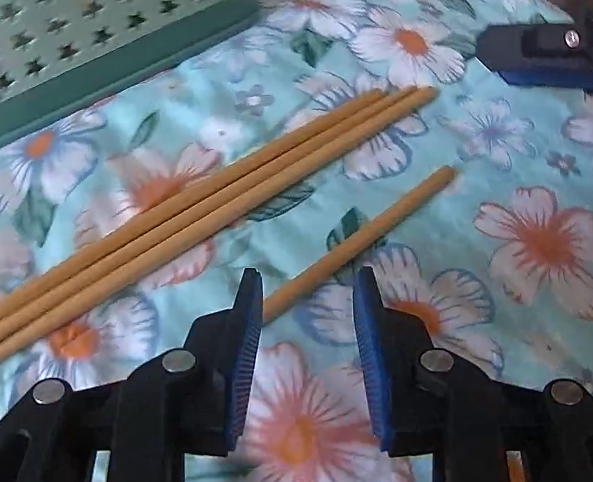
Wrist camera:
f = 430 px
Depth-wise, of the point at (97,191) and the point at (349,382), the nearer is the point at (349,382).
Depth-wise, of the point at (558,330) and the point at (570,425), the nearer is the point at (570,425).
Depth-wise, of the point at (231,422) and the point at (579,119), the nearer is the point at (231,422).
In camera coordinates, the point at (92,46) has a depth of 17.6 cm.
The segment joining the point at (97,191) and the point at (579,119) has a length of 24.9 cm.
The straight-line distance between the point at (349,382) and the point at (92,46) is 18.5 cm.
